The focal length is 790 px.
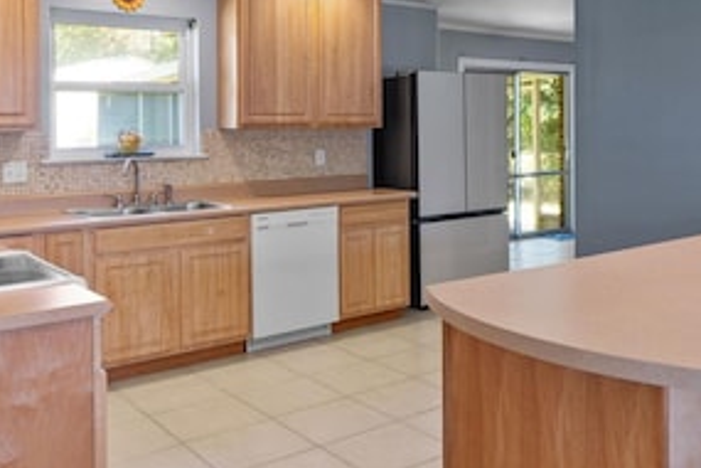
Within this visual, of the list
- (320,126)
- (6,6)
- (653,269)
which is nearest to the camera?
(653,269)

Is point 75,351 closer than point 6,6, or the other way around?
point 75,351

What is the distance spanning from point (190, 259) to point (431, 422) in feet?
5.57

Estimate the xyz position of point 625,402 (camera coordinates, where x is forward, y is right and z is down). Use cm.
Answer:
(148, 52, 31)

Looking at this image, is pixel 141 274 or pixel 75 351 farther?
pixel 141 274

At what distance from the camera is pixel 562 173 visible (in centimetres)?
926

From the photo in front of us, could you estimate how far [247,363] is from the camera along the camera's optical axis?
476 cm

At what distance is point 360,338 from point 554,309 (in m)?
3.57

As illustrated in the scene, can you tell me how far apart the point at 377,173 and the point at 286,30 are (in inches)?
55.8

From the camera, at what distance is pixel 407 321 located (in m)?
5.58

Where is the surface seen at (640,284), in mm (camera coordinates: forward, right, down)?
(1881, 708, 121)

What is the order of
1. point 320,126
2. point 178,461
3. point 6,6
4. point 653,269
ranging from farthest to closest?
point 320,126
point 6,6
point 178,461
point 653,269

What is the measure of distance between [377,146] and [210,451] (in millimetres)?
2961

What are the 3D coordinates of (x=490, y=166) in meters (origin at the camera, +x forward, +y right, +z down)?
(5.93, 1.08, -0.52)

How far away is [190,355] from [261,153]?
141 cm

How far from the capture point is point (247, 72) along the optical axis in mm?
4897

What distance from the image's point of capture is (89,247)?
4249 mm

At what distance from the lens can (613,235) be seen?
399cm

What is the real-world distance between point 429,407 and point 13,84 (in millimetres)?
2703

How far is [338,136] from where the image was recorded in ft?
18.9

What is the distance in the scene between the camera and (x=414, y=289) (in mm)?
5723

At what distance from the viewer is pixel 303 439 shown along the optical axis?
360 cm
